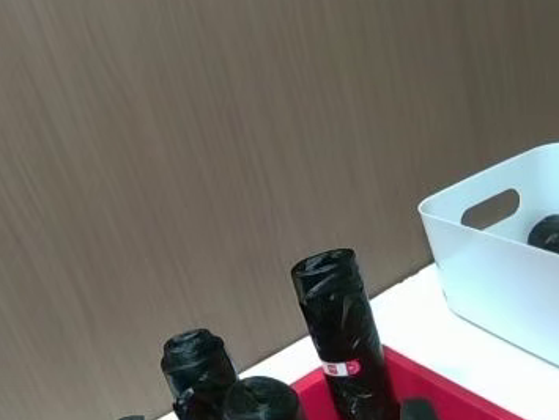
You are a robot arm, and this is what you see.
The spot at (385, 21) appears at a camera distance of 25.6 in.
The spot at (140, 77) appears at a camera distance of 21.2 in.
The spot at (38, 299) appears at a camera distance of 20.6 in.
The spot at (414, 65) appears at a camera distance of 26.7 in.
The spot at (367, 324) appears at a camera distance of 17.1 in.
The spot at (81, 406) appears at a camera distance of 22.0 in.
